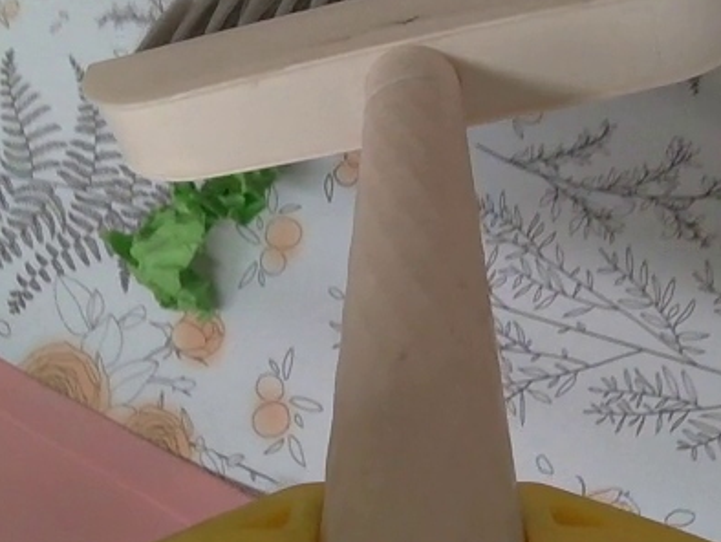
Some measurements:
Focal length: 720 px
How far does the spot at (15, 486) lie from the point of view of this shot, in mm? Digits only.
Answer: 255
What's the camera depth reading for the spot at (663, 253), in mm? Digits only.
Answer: 210
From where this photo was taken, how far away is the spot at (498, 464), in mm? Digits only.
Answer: 80
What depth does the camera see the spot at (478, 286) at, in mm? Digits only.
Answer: 99
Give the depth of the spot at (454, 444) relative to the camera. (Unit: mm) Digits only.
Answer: 79
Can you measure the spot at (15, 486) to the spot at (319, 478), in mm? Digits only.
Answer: 109
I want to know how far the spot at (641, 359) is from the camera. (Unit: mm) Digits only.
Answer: 207
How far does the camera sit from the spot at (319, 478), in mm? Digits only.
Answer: 227
